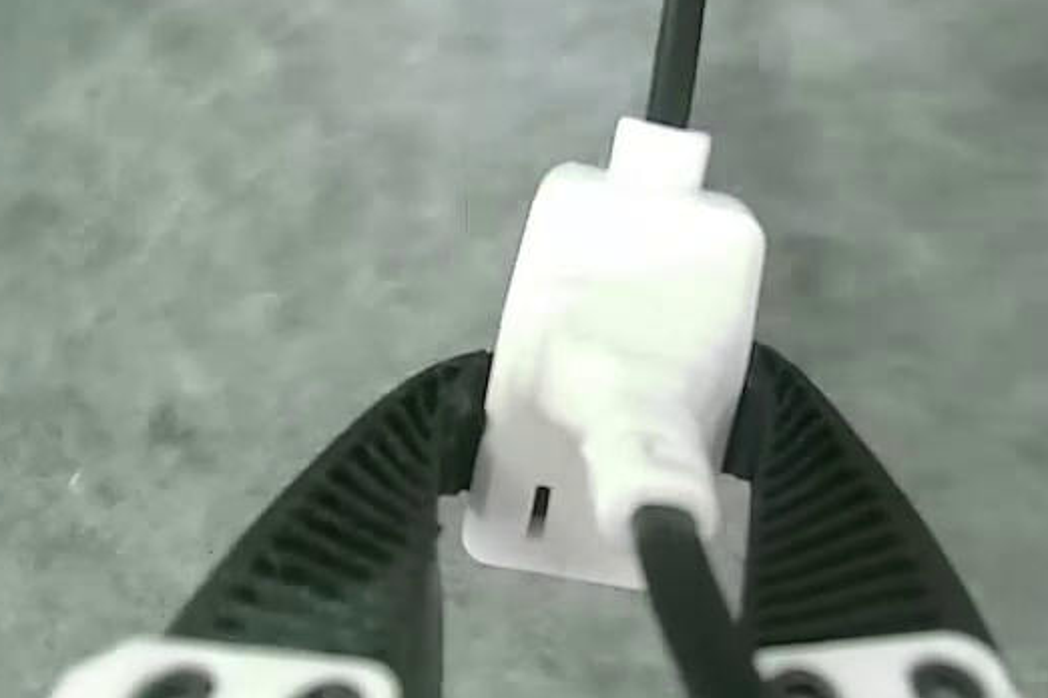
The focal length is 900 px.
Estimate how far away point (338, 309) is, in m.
0.144
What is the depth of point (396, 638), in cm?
7.9
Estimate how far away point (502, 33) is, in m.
0.134
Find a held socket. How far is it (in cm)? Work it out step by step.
Pixel: (631, 295)
Opposite edges: (500, 330), (744, 376)
Size in the image = sqrt((744 - 500)^2 + (376 - 330)^2) = 248 px
True size ≈ 3.2 cm
Depth = focal length * true size / size in the image = 900 * 3.2 / 248 = 11.6 cm
